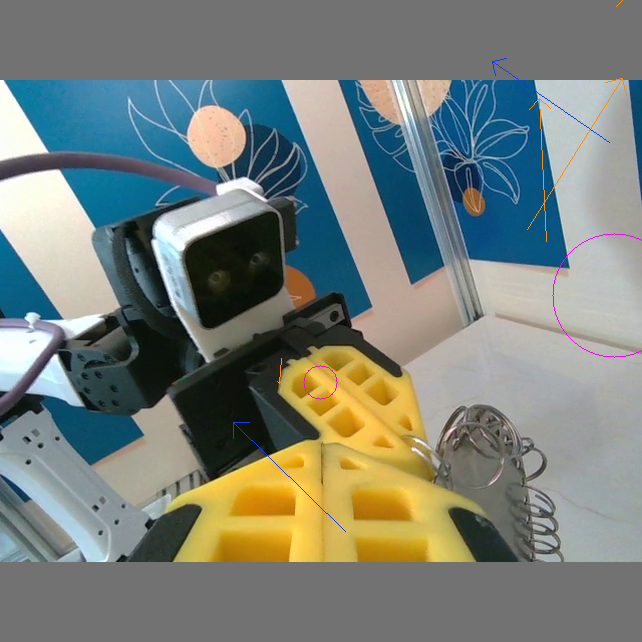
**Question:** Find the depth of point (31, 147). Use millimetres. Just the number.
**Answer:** 611

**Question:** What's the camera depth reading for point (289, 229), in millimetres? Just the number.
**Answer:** 169

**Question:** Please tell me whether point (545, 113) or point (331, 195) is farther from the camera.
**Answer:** point (331, 195)

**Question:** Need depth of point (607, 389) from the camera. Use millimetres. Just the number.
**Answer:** 575

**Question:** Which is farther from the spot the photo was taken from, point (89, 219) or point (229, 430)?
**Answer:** point (89, 219)

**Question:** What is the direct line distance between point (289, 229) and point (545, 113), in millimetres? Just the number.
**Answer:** 605

